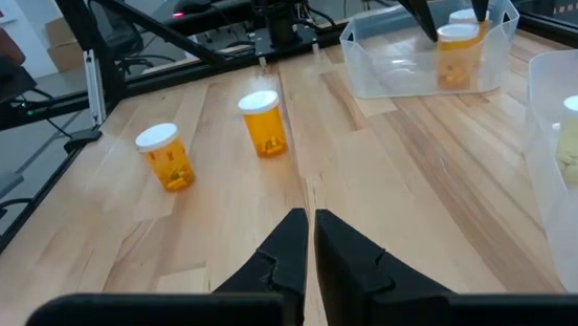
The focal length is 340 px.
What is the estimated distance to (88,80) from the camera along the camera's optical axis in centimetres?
64.0

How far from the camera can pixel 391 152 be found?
35.8 centimetres

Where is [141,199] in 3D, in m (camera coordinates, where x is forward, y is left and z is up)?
(0.386, 0.169, -0.042)

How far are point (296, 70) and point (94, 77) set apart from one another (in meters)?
0.387

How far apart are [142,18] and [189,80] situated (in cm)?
13.9

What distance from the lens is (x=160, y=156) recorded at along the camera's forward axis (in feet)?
1.169

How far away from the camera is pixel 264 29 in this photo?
2.545 ft

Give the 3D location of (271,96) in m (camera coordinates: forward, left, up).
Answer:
(0.374, 0.019, 0.072)

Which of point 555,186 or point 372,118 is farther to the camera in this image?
point 372,118

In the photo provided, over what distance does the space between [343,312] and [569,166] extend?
28.3 cm

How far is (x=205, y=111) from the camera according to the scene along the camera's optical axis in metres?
0.555

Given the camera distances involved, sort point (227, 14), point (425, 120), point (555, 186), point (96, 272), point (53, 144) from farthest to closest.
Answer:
point (227, 14) → point (53, 144) → point (425, 120) → point (96, 272) → point (555, 186)

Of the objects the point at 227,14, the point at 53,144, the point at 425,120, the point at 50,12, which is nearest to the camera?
the point at 425,120

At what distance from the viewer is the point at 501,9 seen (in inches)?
17.04

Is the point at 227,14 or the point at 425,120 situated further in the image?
the point at 227,14

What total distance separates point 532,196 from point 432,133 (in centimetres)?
11.9

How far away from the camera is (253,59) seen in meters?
0.681

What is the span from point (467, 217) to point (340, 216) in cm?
10.0

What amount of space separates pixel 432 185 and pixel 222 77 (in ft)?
1.602

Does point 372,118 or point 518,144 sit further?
point 372,118

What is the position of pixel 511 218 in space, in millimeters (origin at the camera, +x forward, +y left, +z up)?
(260, -170, -42)

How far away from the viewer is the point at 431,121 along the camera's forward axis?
0.389 meters

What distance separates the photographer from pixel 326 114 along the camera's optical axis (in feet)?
1.494
